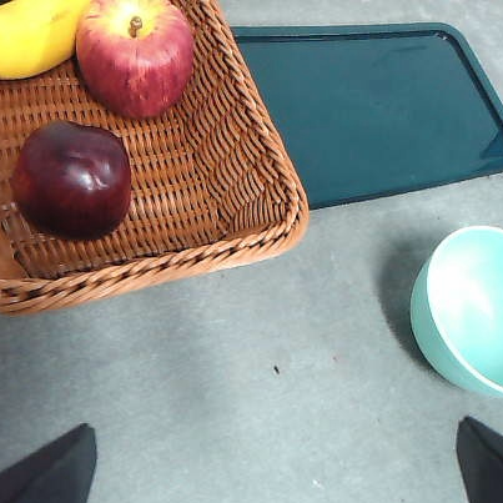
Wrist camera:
1. Suppose the image is rotated so its left edge becomes the top edge. Would the apple be below or above the banana?
below
2. Which side of the apple is the banana not on, left or right?
right
3. Gripper shoves the plum sideways, camera view: which way does it go, right or left?
left
4. Seen from the wrist camera, if the gripper carried a box over to the plum, which way would the gripper move, left or right?
left
